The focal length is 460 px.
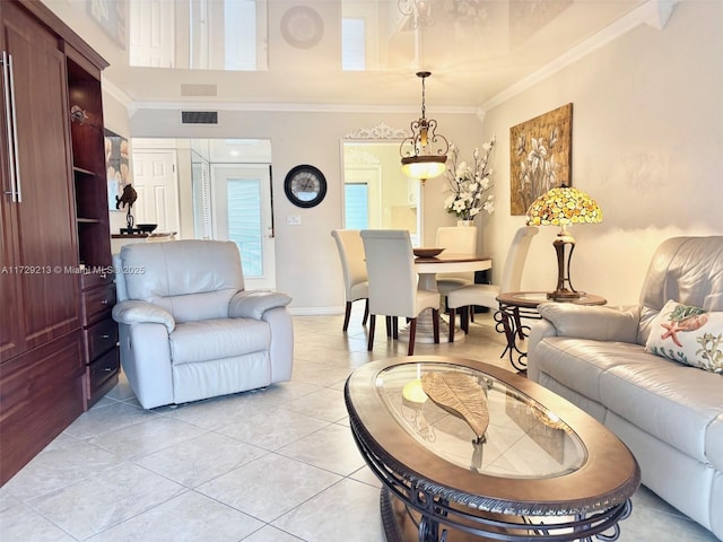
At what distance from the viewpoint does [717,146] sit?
255cm

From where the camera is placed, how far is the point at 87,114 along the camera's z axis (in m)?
3.16

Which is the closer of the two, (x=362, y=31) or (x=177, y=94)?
(x=362, y=31)

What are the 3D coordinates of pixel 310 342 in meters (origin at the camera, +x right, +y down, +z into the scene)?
(-0.49, 0.68, 4.39)

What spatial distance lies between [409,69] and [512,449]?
383 cm

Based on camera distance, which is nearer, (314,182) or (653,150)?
(653,150)

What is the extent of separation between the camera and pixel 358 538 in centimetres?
159

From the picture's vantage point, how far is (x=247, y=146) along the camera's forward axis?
7656 mm

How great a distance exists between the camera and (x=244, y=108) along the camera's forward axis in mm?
5445

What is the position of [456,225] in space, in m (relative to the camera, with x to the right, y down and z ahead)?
(1.22, -0.59, 5.93)

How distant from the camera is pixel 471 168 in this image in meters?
5.80

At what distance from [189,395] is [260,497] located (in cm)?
117

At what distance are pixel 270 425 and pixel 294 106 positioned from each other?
4100mm

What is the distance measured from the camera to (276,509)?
1761 millimetres

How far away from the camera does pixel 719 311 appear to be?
2096mm

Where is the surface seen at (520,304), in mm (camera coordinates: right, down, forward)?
(1014, 213, 2955)

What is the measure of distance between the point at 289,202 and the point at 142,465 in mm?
3903

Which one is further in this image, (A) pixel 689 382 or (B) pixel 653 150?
(B) pixel 653 150

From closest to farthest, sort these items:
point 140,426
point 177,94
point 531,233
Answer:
point 140,426 < point 531,233 < point 177,94

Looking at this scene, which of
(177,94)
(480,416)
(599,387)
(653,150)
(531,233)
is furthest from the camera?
(177,94)

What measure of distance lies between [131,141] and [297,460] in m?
4.76

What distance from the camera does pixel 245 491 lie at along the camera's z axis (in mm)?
1892

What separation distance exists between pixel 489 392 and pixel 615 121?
2.60 metres
